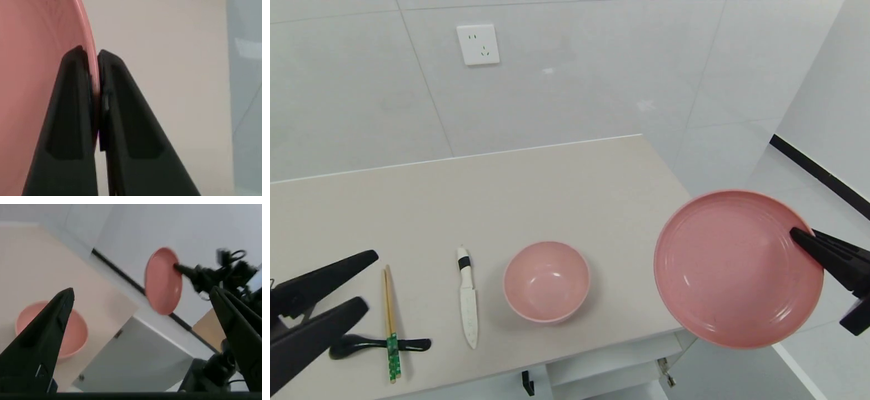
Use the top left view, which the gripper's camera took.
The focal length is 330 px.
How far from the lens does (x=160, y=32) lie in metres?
0.544

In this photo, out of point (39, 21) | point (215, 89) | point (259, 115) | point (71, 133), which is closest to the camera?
point (71, 133)

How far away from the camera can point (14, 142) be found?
0.472 ft

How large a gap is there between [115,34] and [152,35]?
5.8cm

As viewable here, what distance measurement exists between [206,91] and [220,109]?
0.032 meters

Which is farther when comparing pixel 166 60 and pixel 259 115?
pixel 259 115

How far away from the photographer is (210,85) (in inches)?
18.70

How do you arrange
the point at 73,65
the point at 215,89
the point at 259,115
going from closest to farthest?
the point at 73,65, the point at 215,89, the point at 259,115

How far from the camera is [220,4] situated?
0.609 metres

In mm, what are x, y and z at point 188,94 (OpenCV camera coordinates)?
(73, -6, 460)

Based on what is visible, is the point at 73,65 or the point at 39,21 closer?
the point at 73,65

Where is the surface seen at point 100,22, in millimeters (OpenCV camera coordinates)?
(-53, -127, 550)

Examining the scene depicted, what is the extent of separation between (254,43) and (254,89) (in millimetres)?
158

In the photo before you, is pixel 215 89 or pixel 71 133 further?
pixel 215 89

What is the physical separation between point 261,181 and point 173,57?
854 mm

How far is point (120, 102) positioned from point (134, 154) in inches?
0.76

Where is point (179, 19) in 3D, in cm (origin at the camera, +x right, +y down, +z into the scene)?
(7.9, -13.3, 57.0)

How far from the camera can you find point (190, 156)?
39.8 centimetres

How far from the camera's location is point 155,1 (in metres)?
0.603

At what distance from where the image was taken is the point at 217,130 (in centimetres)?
42.5

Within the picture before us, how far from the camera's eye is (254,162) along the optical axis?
44.68 inches

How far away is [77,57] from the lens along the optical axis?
0.111m

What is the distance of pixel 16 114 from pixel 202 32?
0.456 metres
